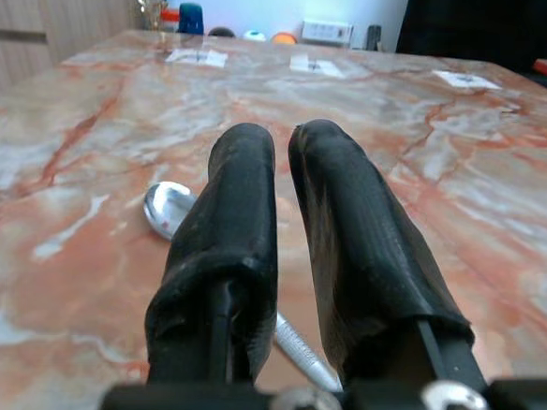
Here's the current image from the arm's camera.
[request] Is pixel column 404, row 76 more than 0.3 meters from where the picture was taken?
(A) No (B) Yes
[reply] (B) Yes
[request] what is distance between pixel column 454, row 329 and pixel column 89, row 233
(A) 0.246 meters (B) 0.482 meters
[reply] (A) 0.246 meters
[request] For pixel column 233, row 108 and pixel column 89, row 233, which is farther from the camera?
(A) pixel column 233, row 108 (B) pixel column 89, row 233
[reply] (A) pixel column 233, row 108
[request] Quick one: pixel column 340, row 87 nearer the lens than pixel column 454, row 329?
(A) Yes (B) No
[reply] (B) No
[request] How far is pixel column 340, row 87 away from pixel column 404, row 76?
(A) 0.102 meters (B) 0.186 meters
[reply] (B) 0.186 meters
